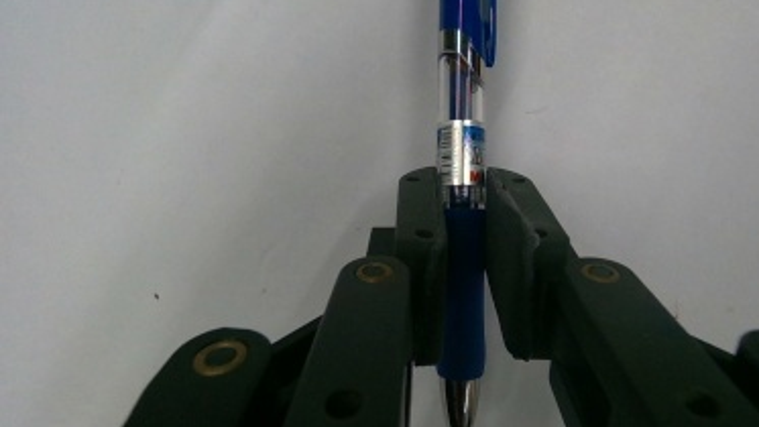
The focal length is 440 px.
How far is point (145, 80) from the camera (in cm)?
11.9
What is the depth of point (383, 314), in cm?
6.4
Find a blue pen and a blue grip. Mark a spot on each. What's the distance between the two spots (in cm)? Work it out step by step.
Blue pen: pixel (475, 45), depth ≈ 10.2 cm
Blue grip: pixel (458, 367), depth ≈ 10.1 cm
Gap across the image ≈ 7.4 cm
Depth gap = 10.2 − 10.1 = 0.1 cm
Total distance = √(gap across the image² + depth gap²) = √(7.4² + 0.1²) = 7.4 cm
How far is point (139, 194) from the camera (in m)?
0.117
